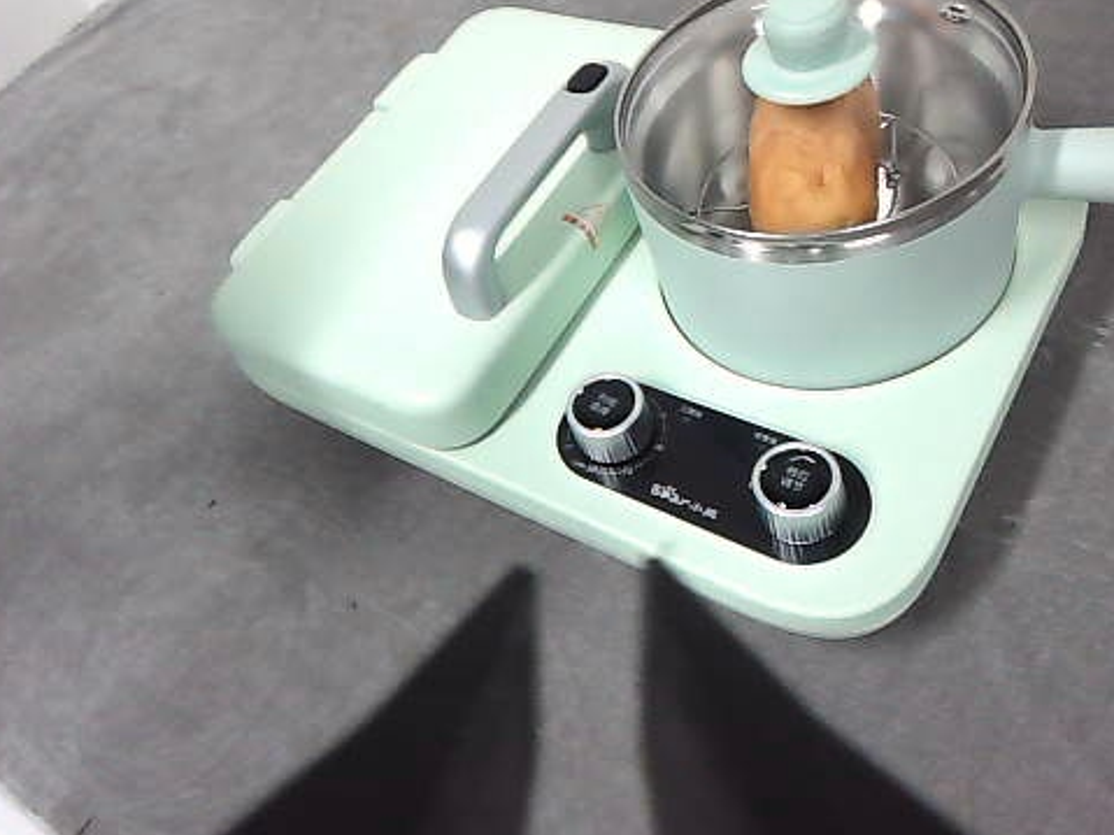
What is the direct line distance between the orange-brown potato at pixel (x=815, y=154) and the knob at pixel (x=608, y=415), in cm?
12.9 centimeters
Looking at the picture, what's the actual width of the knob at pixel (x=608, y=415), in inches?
1.3 inches
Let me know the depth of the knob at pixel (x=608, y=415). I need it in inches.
16.6 inches
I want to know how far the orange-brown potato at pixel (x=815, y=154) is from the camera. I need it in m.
0.393 meters
